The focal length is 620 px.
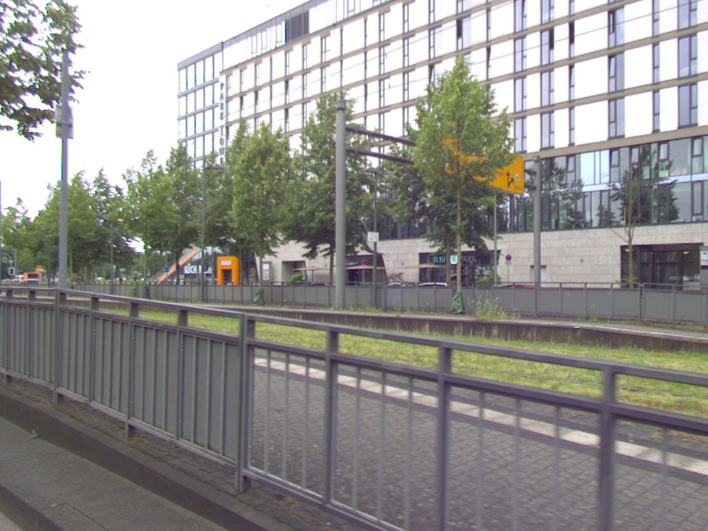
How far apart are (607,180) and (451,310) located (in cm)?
2653

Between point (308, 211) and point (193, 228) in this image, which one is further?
point (193, 228)

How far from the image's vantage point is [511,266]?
1609 inches

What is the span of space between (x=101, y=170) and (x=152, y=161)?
138 feet

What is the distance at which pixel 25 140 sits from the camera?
10.4 m

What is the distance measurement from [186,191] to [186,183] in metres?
1.31

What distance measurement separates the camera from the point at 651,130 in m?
37.3

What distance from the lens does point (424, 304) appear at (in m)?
19.0

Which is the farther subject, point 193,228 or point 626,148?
point 193,228

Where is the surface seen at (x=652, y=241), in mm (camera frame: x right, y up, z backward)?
(18669, 1427, -37085)

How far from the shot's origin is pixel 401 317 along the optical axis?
16.1 meters

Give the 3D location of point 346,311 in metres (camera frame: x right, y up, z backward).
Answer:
(-0.19, -1.46, -20.54)

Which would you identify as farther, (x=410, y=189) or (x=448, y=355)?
(x=410, y=189)

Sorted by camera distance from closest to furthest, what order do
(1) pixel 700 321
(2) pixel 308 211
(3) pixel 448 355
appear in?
(3) pixel 448 355, (1) pixel 700 321, (2) pixel 308 211

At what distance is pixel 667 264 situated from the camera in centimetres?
3872

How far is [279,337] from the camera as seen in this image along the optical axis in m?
15.0

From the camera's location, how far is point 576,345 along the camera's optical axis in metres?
11.9

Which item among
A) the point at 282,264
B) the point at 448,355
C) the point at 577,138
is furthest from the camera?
the point at 282,264

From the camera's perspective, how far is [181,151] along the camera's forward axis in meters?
55.3

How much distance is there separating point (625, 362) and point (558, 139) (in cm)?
3566

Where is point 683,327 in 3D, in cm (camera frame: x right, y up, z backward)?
(735, -134, -1316)

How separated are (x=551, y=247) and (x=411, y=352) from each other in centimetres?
3383

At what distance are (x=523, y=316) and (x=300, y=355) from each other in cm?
757
